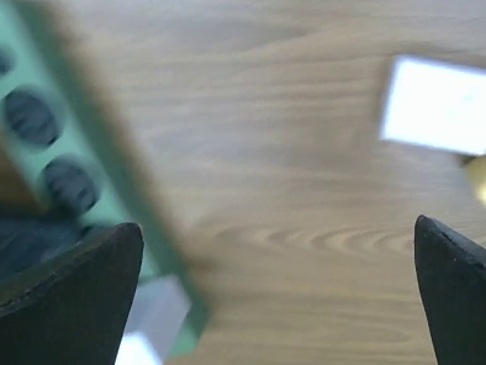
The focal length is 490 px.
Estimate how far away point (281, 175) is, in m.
0.307
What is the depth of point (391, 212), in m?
0.310
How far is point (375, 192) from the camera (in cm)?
30.6
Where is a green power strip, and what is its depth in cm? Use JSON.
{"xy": [4, 46], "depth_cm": 26.1}
